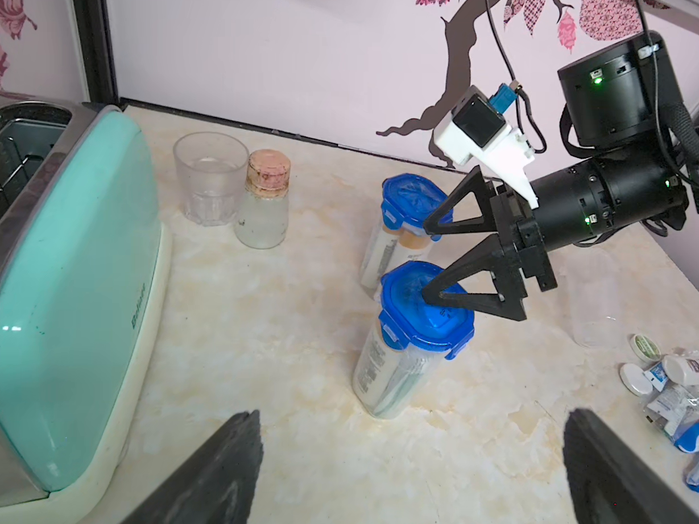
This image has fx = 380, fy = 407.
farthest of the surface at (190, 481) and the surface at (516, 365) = the surface at (516, 365)
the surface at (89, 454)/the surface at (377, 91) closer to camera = the surface at (89, 454)
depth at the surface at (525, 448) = 423 mm
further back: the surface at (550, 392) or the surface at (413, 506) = the surface at (550, 392)
